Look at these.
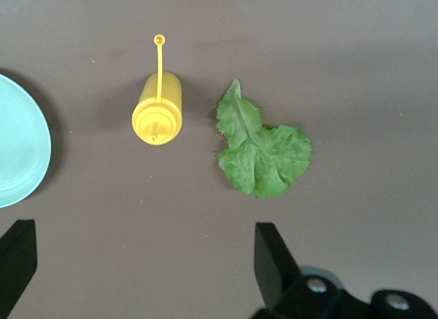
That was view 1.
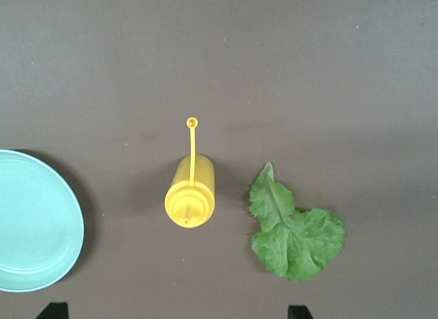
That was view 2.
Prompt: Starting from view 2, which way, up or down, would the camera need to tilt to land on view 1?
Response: Down.

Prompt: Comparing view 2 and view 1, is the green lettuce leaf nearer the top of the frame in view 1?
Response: Yes.

